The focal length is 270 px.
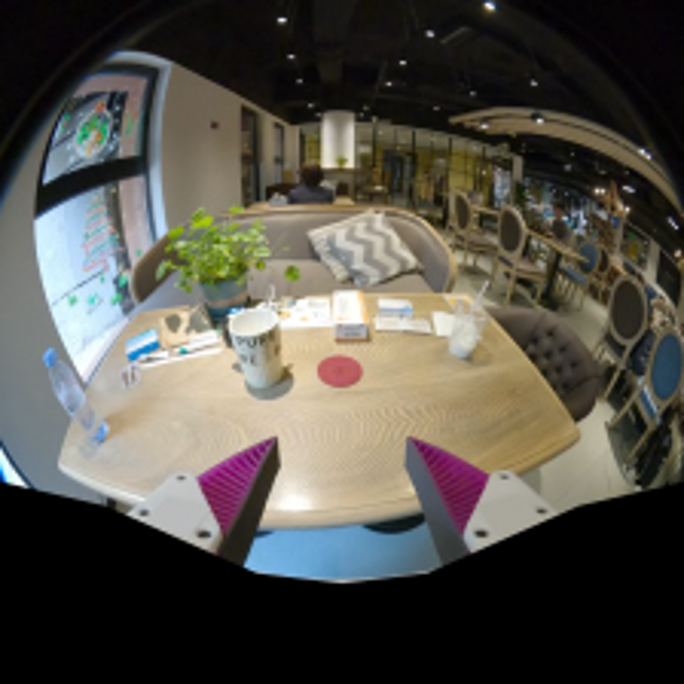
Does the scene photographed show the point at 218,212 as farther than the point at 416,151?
No

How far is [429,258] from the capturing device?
1.400 metres

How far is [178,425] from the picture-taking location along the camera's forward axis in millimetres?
399

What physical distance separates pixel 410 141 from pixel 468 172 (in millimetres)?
1594

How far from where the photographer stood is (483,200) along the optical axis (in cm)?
535.7

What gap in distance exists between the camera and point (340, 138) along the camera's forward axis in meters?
4.046

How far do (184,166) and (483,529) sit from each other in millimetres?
2546

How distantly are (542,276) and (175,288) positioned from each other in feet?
10.153

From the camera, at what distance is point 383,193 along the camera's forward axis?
4663mm

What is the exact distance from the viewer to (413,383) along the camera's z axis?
513 mm

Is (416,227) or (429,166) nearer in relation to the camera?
(416,227)

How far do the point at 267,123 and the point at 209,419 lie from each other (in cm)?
517.5

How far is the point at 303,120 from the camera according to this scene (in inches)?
176.18

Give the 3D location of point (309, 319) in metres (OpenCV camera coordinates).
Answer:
(-0.088, -0.056, 0.689)

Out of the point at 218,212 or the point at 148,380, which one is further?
the point at 218,212

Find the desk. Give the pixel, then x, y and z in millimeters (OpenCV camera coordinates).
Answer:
(367, 444), at (38, 165, 401)

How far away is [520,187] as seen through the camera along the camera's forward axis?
4338 millimetres

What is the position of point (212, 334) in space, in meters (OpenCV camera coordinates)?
(-0.331, -0.015, 0.615)

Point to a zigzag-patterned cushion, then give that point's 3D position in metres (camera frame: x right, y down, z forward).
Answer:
(364, 245), at (0.115, -0.512, 1.380)
